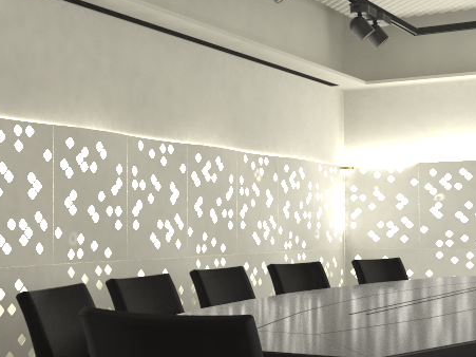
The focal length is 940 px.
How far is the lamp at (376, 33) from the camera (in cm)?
501.4
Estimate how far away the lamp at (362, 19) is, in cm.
482.5
